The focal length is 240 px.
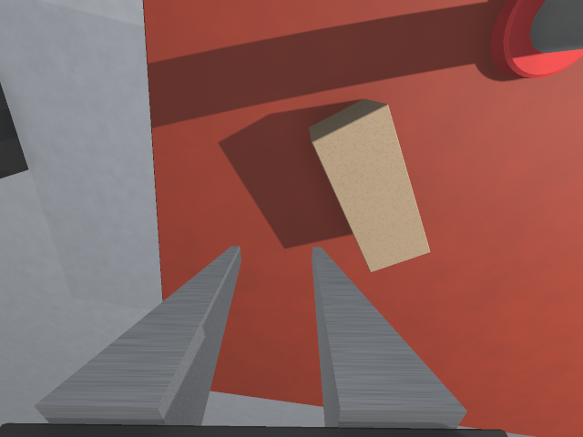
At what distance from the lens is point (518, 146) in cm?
29.1

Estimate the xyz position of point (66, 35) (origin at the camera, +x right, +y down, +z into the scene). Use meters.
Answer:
(-0.763, -0.621, 0.823)

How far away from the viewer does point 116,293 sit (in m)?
1.416

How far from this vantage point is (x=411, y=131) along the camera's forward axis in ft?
0.941

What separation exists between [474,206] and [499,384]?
482 millimetres

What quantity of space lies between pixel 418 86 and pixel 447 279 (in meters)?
0.298

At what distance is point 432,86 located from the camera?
264 millimetres

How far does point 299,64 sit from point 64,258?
5.401 feet

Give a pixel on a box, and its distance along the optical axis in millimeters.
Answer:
(371, 182), 230 millimeters

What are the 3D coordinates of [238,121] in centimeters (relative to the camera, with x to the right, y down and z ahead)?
(-6.3, -11.4, 28.7)

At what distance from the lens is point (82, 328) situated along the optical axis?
1579 millimetres

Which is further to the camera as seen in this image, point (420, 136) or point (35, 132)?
point (35, 132)

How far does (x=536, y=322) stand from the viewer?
17.22 inches

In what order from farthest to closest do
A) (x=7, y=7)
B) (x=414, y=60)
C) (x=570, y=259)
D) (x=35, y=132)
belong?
(x=35, y=132) > (x=7, y=7) > (x=570, y=259) > (x=414, y=60)

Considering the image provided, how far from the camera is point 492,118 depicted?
278 mm

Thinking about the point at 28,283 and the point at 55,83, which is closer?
the point at 55,83

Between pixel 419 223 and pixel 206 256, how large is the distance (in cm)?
30.4

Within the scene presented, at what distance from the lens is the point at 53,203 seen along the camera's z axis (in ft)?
3.736
